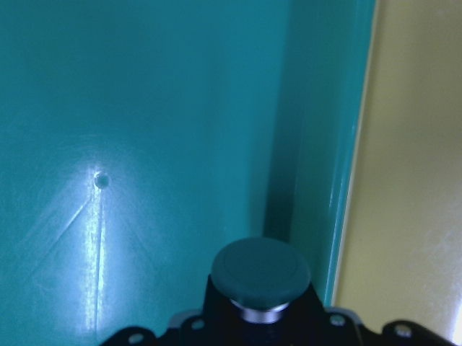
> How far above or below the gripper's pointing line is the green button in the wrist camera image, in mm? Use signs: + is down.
-21
